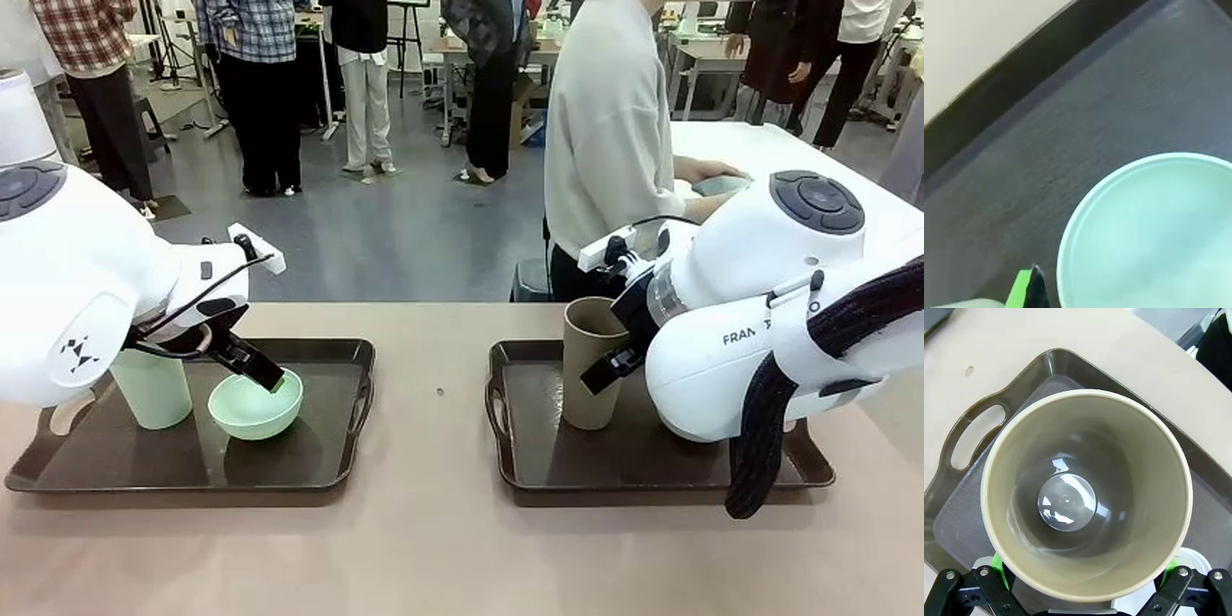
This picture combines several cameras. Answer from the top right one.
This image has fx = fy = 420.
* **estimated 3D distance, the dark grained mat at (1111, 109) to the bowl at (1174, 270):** 103 millimeters
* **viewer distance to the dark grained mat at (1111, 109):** 255 millimeters
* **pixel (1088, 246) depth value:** 206 millimeters
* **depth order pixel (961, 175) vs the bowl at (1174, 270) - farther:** Pixel (961, 175)
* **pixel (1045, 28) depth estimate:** 249 millimeters
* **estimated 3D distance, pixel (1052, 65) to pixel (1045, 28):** 26 millimeters
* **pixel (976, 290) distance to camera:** 270 millimeters
